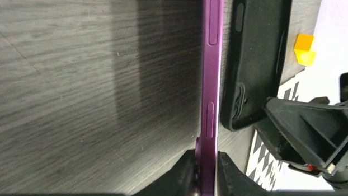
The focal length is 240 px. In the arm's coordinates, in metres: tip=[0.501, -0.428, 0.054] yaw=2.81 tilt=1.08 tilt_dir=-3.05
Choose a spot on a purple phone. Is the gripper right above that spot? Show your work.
Purple phone: pixel (211, 73)
Spot straight below the gripper: (175, 143)
Gap right in the image ≈ -0.012 m (measured in the arm's xy plane; from this camera angle, the point appears right of the landing spot)
Gap up in the image ≈ 0.056 m
Image right, in the arm's axes = (cos(yaw), sin(yaw)) = (cos(2.81), sin(2.81)) = (-0.946, 0.326)
Image up, in the arm's axes = (-sin(yaw), cos(yaw)) = (-0.326, -0.946)
Move = gap right × image right + gap up × image up = -0.012 × (-0.946, 0.326) + 0.056 × (-0.326, -0.946) = (-0.007, -0.057) m
Target = tip + move = (0.501, -0.428) + (-0.007, -0.057) = (0.494, -0.485) m
Length of the move = √((-0.007)² + (-0.057)²) = 0.057 m
Lined up (within 0.02 m)? 0.057 ≥ 0.02, so no
